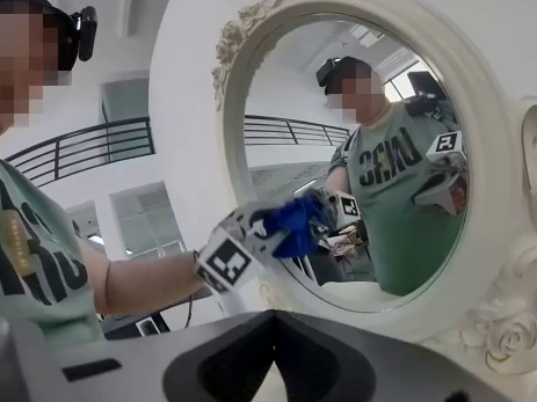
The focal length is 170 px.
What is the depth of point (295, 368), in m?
0.081
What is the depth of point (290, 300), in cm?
40.1
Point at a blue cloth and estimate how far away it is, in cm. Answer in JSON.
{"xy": [298, 214], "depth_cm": 30.9}
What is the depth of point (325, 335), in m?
0.073
